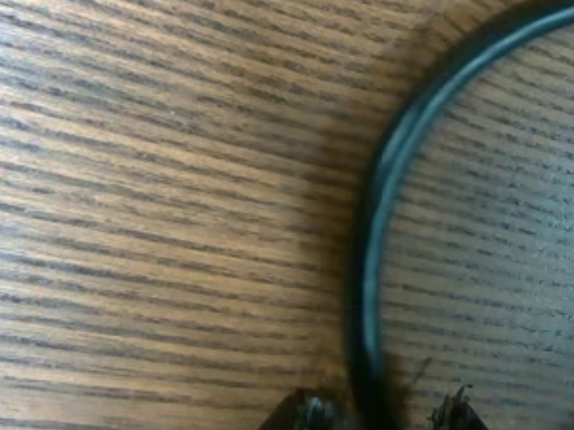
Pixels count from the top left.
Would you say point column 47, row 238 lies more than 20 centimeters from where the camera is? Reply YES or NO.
NO
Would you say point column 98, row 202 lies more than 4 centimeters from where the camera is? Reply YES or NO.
YES
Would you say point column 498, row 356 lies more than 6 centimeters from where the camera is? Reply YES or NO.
YES
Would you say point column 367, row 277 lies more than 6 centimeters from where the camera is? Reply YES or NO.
YES
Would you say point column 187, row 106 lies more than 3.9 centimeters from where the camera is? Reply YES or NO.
YES
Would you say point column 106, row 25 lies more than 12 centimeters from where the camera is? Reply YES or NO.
NO
